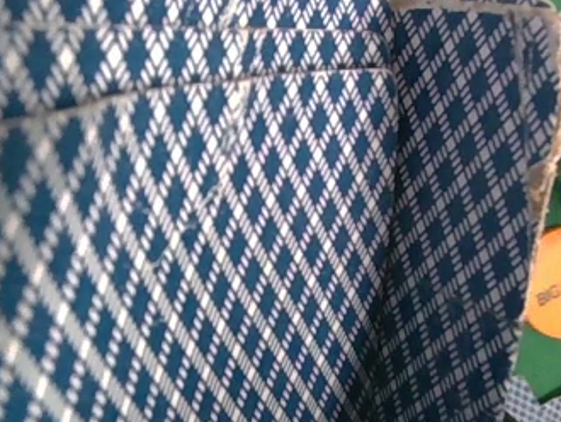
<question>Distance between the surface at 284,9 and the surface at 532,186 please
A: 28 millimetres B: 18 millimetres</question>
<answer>A: 28 millimetres</answer>
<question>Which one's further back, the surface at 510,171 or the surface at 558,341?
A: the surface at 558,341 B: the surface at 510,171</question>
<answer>A: the surface at 558,341</answer>
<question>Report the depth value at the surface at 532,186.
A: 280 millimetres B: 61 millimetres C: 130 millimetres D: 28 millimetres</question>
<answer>B: 61 millimetres</answer>
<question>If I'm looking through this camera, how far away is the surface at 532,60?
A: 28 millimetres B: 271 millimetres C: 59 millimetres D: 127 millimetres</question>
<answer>C: 59 millimetres</answer>
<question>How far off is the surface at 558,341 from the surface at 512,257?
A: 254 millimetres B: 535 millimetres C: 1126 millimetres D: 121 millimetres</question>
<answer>A: 254 millimetres</answer>
